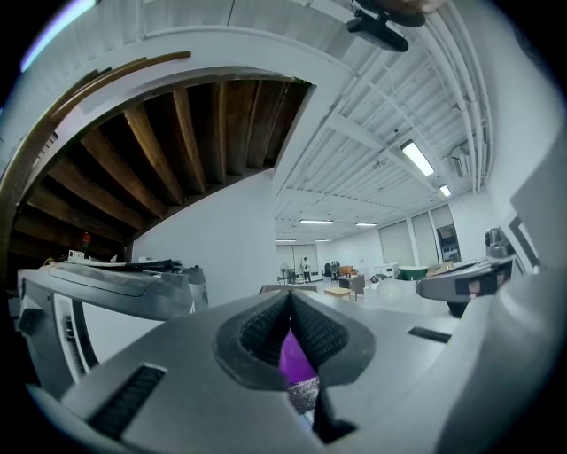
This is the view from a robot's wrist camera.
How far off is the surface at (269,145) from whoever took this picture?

I'd estimate 1.58 meters.

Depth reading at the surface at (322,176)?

Looks like 2.39 meters.

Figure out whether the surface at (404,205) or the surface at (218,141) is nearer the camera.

The surface at (218,141) is the nearer one.

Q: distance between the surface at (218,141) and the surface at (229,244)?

About 1.09 meters apart.

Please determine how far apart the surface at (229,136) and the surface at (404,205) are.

It comes to 5.44 meters.

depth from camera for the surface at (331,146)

Roughly 1.69 meters from the viewpoint.

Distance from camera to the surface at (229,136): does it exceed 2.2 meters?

nope

